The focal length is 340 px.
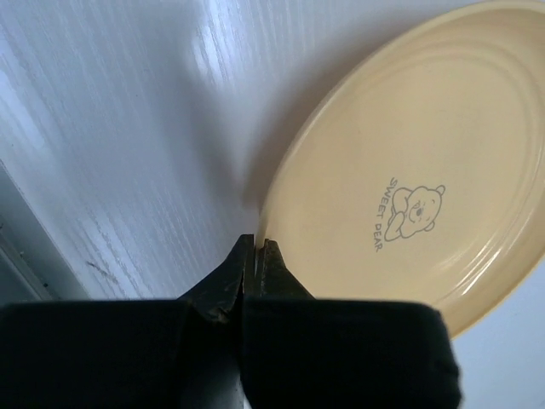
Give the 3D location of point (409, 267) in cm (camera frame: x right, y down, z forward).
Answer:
(8.2, 3.6, 20.1)

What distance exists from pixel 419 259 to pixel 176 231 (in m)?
0.142

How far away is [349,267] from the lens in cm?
18.5

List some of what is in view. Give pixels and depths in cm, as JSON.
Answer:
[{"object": "yellow-orange plate", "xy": [409, 170], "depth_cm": 16.7}]

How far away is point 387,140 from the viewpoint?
15.5 cm

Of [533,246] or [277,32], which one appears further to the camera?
[533,246]

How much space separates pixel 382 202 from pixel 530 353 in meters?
0.297

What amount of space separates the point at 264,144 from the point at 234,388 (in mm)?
102

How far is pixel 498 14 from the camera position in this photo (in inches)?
5.29

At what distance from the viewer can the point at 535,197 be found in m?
0.201

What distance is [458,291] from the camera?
0.720 ft

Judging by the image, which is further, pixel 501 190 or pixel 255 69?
pixel 501 190

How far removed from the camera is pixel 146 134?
133 mm

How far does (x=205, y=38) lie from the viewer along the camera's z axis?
4.88 inches

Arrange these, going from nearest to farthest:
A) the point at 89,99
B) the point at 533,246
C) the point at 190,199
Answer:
the point at 89,99 → the point at 190,199 → the point at 533,246

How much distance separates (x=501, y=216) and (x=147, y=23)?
21.6 cm

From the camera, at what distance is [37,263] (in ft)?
0.478

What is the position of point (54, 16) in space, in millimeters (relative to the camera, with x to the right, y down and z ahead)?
(-71, -63, 109)
